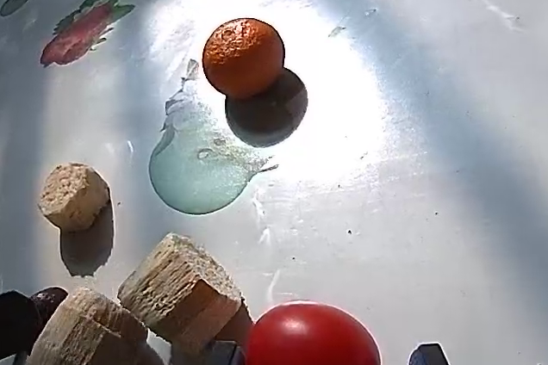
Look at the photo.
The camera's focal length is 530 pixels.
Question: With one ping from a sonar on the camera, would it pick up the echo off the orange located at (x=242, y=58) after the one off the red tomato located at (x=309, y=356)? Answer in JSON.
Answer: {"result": "yes"}

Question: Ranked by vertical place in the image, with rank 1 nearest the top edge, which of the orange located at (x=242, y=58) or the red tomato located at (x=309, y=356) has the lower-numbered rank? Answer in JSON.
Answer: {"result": "the orange"}

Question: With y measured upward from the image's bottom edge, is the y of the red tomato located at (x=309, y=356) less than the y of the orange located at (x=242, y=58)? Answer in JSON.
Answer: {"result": "yes"}

